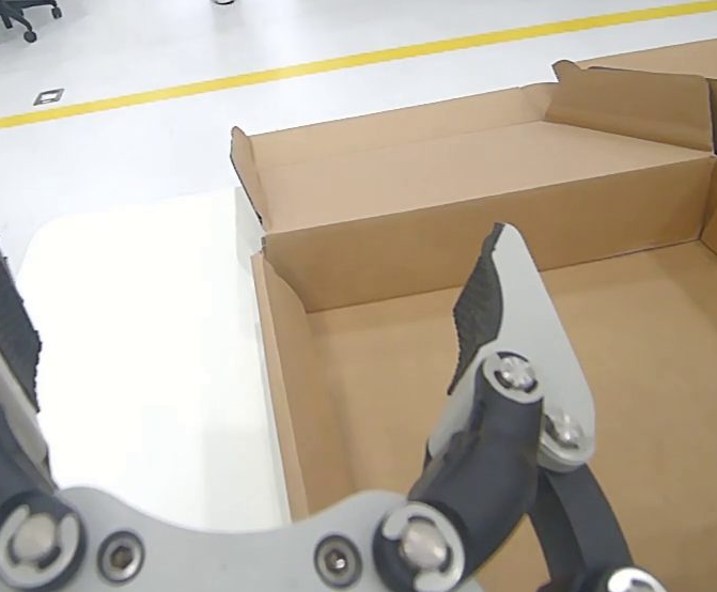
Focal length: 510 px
point 596,217 or point 29,81 nearer to camera
Tell me briefly.
Answer: It's point 596,217.
point 207,171 or point 690,17 nearer to camera
Tell me briefly.
Answer: It's point 207,171.
point 100,400 or point 156,295 nearer to camera
Tell me briefly.
Answer: It's point 100,400.
What depth would a depth sensor at the camera report for point 219,280 (inches)? Tell me briefly.
Answer: It's about 16.3 inches away.
How much is the distance from point 690,17 to point 596,217 (inches)? Tell me briefly.
Answer: approx 92.1 inches
Estimate the distance that separates point 207,171 and point 100,400. Give it in inches. Tell me briefly.
Answer: My estimate is 53.7 inches.
Estimate the distance that separates point 29,81 and point 219,280. Give it in inches. Tell me briefly.
Answer: It comes to 92.1 inches.
